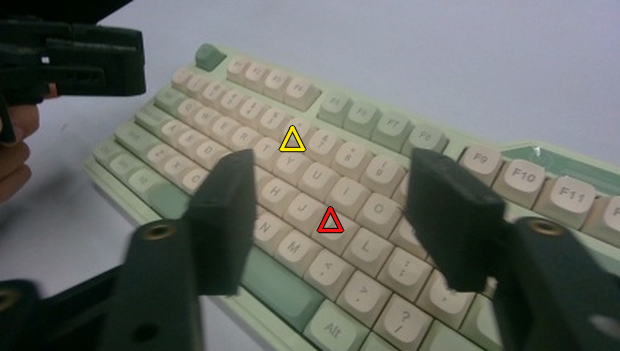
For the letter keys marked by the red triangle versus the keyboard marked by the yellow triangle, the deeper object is the keyboard.
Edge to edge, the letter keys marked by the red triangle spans 1.6cm.
